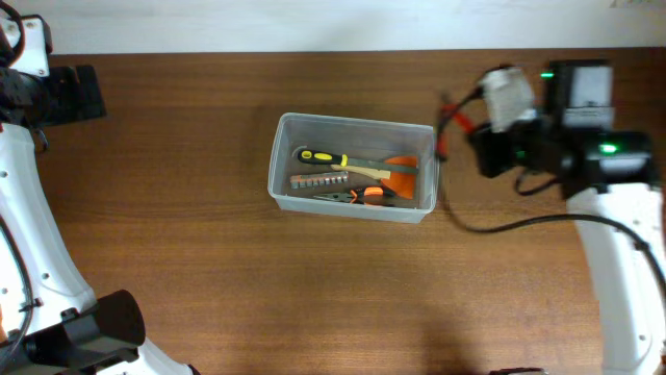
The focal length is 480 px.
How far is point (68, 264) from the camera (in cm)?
43.9
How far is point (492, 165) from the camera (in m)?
0.619
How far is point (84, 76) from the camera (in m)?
0.603
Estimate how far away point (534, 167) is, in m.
0.576
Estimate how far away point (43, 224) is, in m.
0.424
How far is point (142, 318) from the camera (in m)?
0.523
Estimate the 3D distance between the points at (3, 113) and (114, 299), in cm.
19.7
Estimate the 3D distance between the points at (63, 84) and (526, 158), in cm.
56.7
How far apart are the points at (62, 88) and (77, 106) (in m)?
0.027
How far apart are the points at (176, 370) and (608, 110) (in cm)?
61.8
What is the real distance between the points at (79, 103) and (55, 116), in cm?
3.2
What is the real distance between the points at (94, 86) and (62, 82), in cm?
3.6
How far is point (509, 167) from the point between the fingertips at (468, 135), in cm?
10.4
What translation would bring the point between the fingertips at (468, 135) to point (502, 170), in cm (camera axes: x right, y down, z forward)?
1.8, 5.5, -8.9
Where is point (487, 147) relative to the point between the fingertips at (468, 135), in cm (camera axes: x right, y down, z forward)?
-0.6, 2.6, -10.5
